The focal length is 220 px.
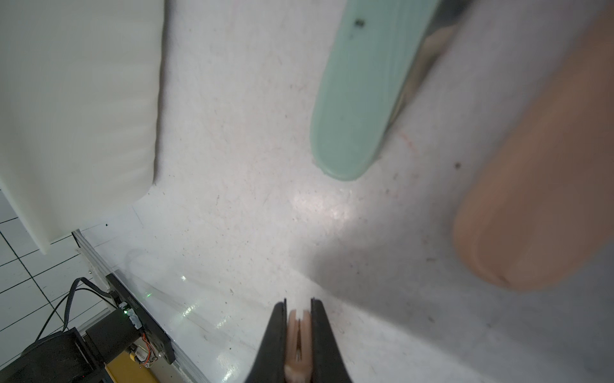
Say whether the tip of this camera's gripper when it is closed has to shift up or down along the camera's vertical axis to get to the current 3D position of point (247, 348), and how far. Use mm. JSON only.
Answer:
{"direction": "down", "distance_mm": 70}

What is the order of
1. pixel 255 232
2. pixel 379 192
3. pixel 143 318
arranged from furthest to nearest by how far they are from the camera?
pixel 143 318, pixel 255 232, pixel 379 192

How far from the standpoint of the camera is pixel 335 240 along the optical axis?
8.8 centimetres

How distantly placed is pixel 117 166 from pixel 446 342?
166 mm

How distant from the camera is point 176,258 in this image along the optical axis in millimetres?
194

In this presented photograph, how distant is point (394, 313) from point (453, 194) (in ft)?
0.168

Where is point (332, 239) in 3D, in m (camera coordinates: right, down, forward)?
(0.014, 0.019, 0.089)

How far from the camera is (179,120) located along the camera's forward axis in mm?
115

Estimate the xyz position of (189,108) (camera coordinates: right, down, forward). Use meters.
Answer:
(-0.054, -0.038, 0.107)

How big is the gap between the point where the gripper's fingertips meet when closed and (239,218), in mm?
54

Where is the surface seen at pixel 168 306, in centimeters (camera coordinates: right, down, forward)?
(-16.3, 13.5, 27.0)

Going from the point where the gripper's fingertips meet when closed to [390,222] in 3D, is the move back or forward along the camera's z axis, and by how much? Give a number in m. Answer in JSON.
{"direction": "back", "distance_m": 0.022}

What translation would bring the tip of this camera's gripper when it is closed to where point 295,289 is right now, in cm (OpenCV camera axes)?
(-0.2, -0.2, 1.9)

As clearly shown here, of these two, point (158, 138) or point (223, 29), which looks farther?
point (158, 138)

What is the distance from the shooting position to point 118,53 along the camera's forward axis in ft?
0.272

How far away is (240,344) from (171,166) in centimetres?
14.7

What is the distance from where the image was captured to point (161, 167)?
0.147 metres

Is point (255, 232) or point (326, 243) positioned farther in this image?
point (255, 232)

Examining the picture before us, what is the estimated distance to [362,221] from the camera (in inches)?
3.09

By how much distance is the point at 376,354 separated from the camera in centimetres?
9.8

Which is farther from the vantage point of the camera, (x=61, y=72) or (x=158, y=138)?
(x=158, y=138)

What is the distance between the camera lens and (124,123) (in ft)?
0.338

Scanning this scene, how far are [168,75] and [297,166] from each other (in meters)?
0.081

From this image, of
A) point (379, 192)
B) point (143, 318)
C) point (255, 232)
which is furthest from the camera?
point (143, 318)

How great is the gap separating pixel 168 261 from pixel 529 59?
25.5cm

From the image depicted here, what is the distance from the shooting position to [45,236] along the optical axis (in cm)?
10.6

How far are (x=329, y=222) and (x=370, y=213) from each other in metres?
0.018
